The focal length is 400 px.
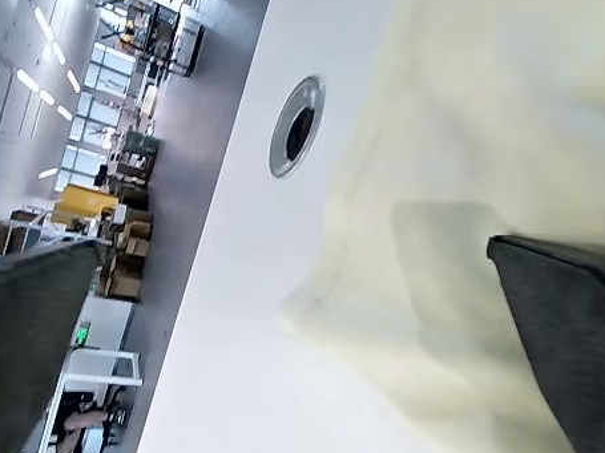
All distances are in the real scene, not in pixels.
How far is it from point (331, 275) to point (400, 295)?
56 mm

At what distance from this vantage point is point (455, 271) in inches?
4.15

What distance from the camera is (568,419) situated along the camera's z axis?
0.062m

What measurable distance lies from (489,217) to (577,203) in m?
0.021

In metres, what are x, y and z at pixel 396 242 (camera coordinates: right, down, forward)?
(0.032, 0.005, 0.134)

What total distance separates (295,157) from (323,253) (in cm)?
10.2

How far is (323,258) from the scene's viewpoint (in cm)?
19.0

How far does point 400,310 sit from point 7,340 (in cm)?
9.6

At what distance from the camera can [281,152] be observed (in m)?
0.308

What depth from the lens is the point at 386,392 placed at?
120 mm

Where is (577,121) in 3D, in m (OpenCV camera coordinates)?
(0.061, -0.023, 0.087)

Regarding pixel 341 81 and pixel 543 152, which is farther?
pixel 341 81

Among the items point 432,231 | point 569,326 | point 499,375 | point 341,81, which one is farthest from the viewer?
point 341,81

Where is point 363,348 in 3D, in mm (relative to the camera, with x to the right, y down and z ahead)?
(21, 43, 137)

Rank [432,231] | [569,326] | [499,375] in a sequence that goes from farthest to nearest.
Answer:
[432,231] > [499,375] > [569,326]

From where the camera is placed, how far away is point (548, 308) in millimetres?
67

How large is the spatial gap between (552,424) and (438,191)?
7.0 cm

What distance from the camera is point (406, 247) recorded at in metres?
0.129

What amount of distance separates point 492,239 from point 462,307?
0.021 m

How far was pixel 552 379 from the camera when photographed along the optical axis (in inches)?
2.57

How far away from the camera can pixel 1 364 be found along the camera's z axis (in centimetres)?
6.6

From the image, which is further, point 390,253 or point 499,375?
point 390,253
